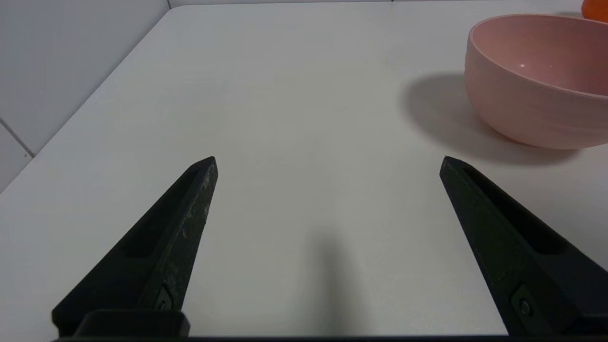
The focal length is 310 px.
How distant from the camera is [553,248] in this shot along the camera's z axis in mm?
76

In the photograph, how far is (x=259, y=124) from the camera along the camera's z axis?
292 millimetres

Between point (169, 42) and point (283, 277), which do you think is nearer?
point (283, 277)

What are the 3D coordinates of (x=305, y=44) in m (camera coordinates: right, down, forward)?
(0.002, -0.175, 0.417)

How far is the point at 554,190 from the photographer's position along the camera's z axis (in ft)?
0.733

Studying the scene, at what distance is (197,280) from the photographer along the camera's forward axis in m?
0.183

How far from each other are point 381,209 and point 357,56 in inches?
9.57

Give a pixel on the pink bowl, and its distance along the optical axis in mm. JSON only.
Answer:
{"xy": [536, 94], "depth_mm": 195}

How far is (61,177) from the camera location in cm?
24.9

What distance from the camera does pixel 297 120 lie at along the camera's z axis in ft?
0.963

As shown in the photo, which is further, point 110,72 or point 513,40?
point 110,72

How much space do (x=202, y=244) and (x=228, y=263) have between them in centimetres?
2.4

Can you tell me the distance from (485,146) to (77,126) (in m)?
0.382

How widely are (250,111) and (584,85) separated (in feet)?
1.022

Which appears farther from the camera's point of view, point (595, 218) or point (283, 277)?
point (595, 218)

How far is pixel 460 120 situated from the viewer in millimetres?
286

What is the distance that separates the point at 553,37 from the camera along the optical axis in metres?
0.282

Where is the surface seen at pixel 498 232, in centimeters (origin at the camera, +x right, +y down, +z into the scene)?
(5.4, 1.7, 8.5)
